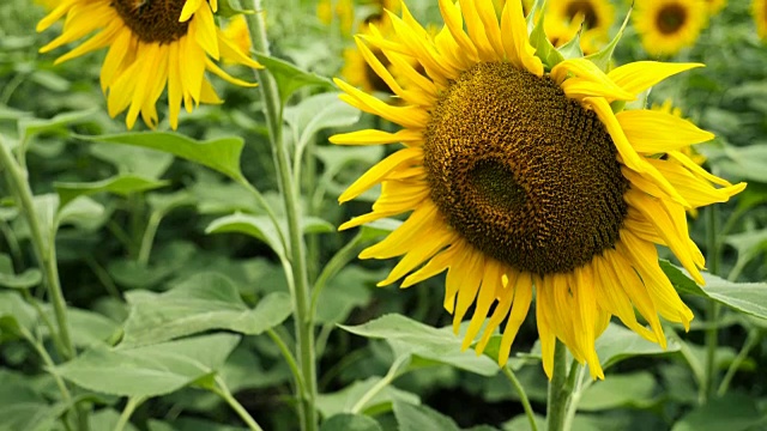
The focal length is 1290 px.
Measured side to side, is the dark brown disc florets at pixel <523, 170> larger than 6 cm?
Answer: Yes.
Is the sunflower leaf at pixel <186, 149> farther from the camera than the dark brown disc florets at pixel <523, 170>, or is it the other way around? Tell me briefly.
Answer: The sunflower leaf.
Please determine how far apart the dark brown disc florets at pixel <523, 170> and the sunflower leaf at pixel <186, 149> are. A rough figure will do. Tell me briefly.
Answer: Around 29 cm.
